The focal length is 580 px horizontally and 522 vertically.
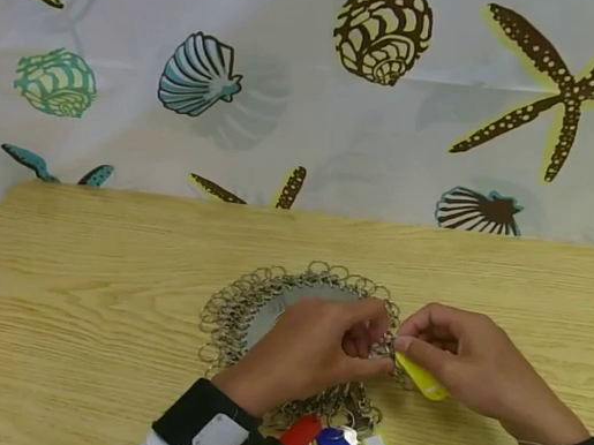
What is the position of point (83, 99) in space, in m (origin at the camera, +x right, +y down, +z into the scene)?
(-0.229, -0.145, 0.623)

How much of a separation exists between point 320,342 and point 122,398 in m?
0.212

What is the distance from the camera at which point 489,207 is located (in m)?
0.636

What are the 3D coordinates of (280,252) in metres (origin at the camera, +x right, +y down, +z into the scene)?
(-0.019, 0.037, 0.638)

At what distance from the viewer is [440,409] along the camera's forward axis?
0.498 m

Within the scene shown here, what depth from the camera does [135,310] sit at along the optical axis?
584 mm

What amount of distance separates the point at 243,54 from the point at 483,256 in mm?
342

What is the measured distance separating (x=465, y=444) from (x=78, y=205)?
523 millimetres

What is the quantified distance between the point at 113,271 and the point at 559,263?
47.9 centimetres

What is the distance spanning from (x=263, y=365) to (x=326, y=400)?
116mm

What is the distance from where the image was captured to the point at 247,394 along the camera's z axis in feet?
1.305

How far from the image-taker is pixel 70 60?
23.39 inches

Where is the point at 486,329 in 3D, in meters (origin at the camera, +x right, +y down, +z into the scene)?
(0.140, 0.088, 0.429)

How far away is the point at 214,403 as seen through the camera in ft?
1.281

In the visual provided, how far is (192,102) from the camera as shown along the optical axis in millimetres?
578

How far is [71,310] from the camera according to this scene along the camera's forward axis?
58.0 cm

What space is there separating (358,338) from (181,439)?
0.599 feet

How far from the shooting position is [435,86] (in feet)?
1.795
